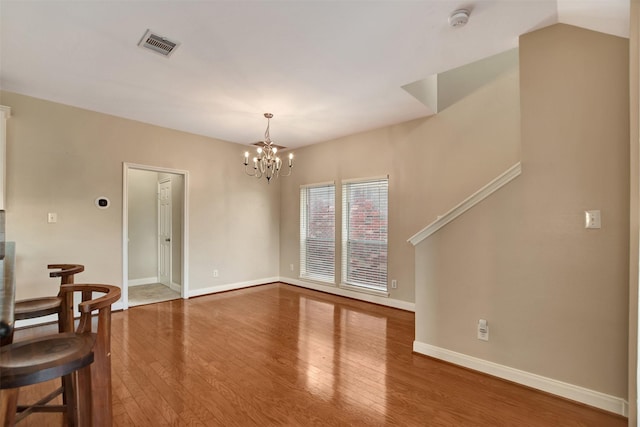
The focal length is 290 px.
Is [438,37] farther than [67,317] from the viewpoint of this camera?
Yes

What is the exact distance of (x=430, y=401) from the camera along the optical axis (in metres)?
2.13

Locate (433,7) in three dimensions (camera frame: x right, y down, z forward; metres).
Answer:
(0.79, -1.44, 2.06)

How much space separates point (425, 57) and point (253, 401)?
320cm

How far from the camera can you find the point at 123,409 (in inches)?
80.0

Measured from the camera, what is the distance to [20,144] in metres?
3.48

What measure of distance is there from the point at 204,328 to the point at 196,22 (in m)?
3.15

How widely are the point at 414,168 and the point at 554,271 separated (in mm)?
2345

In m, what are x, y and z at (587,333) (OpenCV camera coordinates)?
(1.89, 0.85, 2.08)

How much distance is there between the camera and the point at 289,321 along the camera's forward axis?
3787 mm

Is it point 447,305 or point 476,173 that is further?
point 476,173

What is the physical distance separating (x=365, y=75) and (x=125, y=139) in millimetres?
3537

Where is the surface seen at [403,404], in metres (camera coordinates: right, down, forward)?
(0.60, 1.36, 2.10)

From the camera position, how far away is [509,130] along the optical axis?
343cm

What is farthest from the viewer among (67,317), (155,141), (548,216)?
(155,141)

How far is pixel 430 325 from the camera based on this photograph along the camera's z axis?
9.23ft

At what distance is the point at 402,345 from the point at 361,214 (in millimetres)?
2280

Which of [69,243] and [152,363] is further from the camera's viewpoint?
[69,243]

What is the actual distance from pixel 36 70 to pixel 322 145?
12.6 feet

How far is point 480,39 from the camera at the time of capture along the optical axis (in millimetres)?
2443

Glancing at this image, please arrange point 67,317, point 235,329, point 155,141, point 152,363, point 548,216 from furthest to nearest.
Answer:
point 155,141 > point 235,329 > point 152,363 > point 548,216 > point 67,317

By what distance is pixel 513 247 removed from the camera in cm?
238

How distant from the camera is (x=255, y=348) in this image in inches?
118
